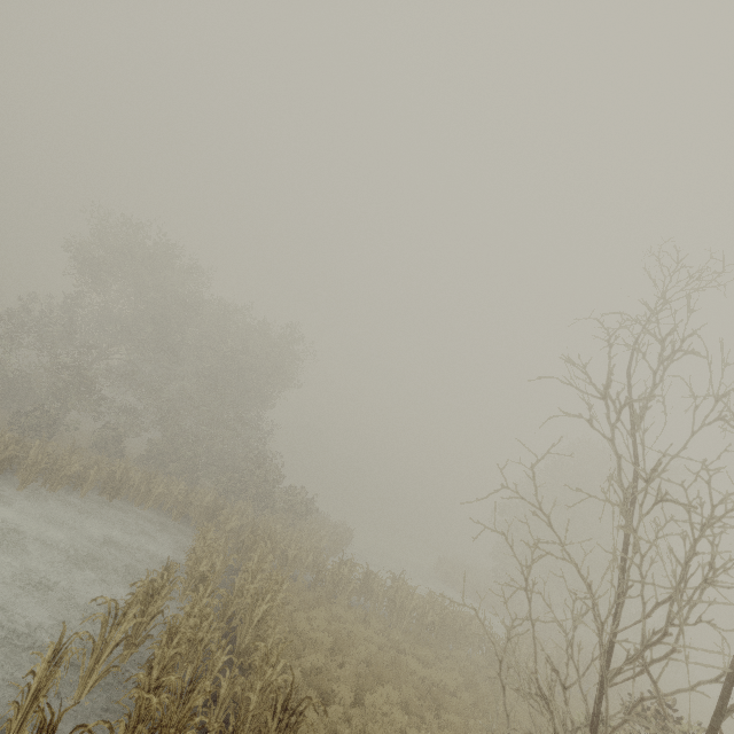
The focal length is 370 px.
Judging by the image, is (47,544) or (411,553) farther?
(411,553)

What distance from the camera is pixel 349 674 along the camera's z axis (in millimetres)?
10141

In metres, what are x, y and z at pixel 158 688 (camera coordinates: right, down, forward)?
(-3.18, 4.92, 5.61)

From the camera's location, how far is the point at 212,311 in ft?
110

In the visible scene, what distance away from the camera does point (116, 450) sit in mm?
25719

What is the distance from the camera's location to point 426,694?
10.7m

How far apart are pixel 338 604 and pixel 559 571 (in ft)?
97.2

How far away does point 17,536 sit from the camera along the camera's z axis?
11.0 meters

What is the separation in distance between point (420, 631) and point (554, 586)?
2089cm

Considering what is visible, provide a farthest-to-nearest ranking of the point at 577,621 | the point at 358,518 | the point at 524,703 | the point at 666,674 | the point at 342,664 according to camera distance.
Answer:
1. the point at 358,518
2. the point at 666,674
3. the point at 524,703
4. the point at 342,664
5. the point at 577,621

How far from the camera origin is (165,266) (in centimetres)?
2981

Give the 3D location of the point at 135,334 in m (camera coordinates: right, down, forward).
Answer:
(-16.68, -2.36, 26.48)

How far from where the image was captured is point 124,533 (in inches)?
574

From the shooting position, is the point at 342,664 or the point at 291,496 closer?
the point at 342,664

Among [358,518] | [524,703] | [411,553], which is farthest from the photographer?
[358,518]

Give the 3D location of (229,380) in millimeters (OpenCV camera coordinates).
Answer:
(-10526, 1013, 28188)

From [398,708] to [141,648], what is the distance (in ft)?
21.4

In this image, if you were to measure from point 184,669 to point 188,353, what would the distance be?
24.3 metres

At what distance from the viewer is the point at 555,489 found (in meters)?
33.2

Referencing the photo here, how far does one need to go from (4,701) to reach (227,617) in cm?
468

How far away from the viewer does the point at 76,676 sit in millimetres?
6820

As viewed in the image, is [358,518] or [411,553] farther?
[358,518]

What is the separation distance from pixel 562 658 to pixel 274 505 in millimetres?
17612
